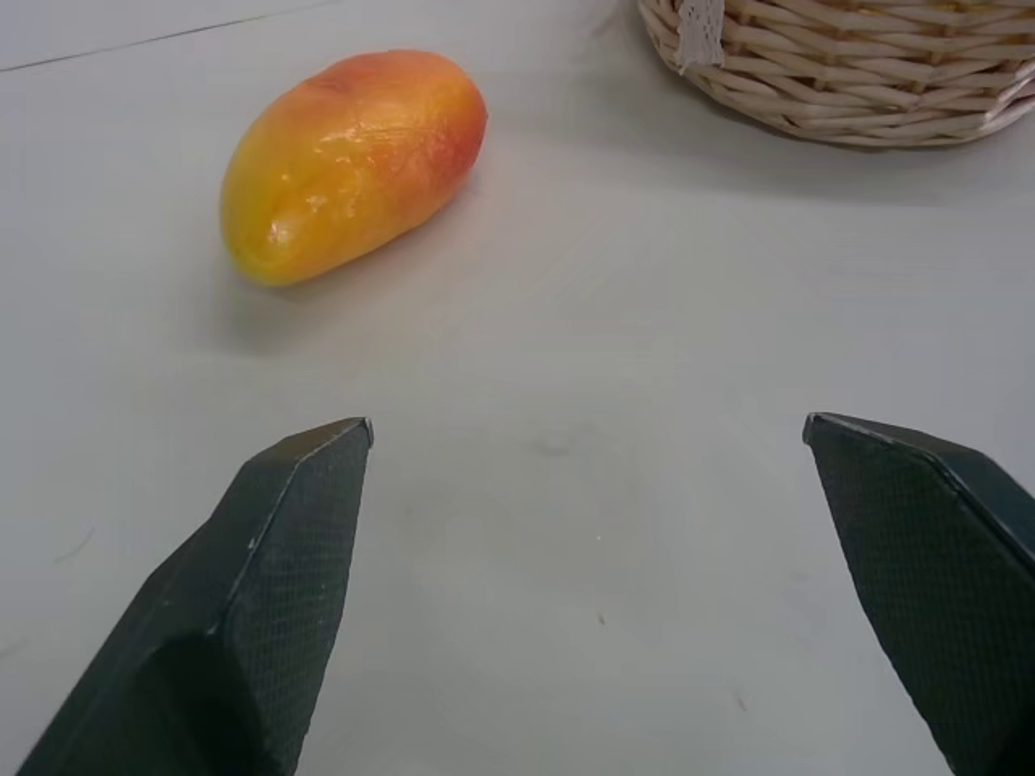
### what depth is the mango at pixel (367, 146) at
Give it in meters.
0.198m.

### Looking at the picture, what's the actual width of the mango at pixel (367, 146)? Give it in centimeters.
6.1cm.

